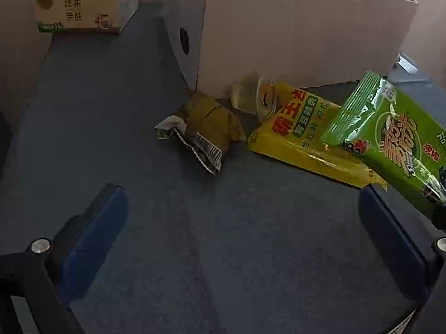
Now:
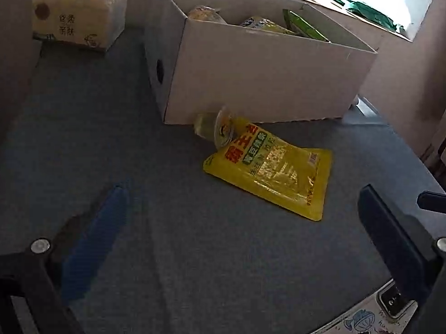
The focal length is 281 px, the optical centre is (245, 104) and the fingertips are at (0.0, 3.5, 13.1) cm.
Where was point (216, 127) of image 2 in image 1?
[258, 96]
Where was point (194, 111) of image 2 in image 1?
[229, 82]
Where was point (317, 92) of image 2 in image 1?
[360, 50]
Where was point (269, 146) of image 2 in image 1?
[322, 112]
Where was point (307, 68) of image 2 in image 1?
[351, 21]
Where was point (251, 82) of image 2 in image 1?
[291, 41]
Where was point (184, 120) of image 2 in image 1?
[219, 93]
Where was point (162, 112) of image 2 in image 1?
[193, 86]
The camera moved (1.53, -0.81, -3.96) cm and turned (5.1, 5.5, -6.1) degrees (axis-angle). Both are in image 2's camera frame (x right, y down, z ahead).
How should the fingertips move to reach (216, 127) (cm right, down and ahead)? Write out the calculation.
Same point in image 1: (258, 96)
Lens distortion: small
Without the rotation = (258, 96) rotated by (-5.1, -5.5, 6.1) degrees = (230, 121)
Disparity in x = 230 - 216 = 14 px
Pixels from centre = 230 - 245 = -15 px
Depth = (focal length * move right - pixels from centre * move ahead) / disparity = (281 * 1.53 - (-15) * (-3.96)) / 14 = (429.93 - 59.4) / 14 = 370.53 / 14 = 26.5 cm
Right of the camera = (x - centre x) * depth / focal length = (216 - 245) * 26.5 / 281 = -2.7 cm
Down from the camera = (y - centre y) * depth / focal length = (127 - 104) * 26.5 / 281 = 2.2 cm
Offset = (right, down, depth) - fingertips = (-2.7, 2.2, 26.5) - (0.0, 3.5, 13.1) = (-2.7, -1.3, 13.4) cm
Is that point where the fingertips would close? no
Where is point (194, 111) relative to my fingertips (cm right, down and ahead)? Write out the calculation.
Same point in image 1: (229, 82)
Lens distortion: small
Without the rotation = (229, 82) rotated by (-5.1, -5.5, 6.1) degrees = (203, 104)
Disparity in x = 203 - 194 = 9 px, too small to triangulate
Estimated depth: about 29.2 cm
Right of the camera = (x - centre x) * depth / focal length = (194 - 245) * 29.2 / 281 = -5.3 cm
Down from the camera = (y - centre y) * depth / focal length = (111 - 104) * 29.2 / 281 = 0.7 cm
Offset = (right, down, depth) - fingertips = (-5.3, 0.7, 29.2) - (0.0, 3.5, 13.1) = (-5.3, -2.8, 16.1) cm
Is that point where the fingertips would close? no
